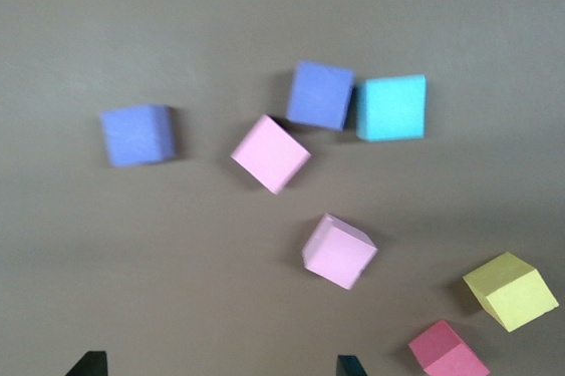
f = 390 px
**Question:** Width across the pink block near (267, 152), please. Use cm. No need to be exact.
**Answer:** 7 cm.

**Question:** Give your best guess for how wide the blue block near (322, 87) is. Use cm. No need to be exact.
**Answer:** 6 cm.

**Question:** What distance separates the pink block near (267, 152) from the camera (cm)? No need to be exact.
**Answer:** 43 cm.

